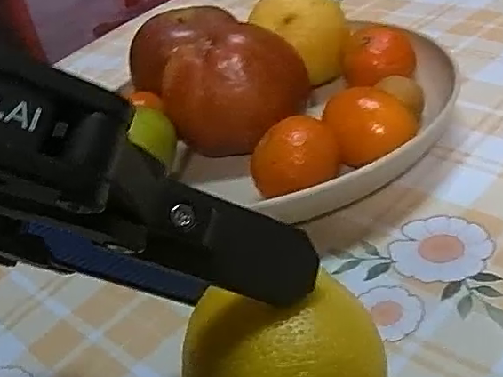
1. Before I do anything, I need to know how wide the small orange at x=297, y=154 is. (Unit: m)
0.036 m.
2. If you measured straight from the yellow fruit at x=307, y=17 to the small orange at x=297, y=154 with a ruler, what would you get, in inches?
4.2 in.
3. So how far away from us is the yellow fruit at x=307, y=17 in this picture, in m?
0.319 m.
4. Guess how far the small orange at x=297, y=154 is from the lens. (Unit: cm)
25.5 cm.
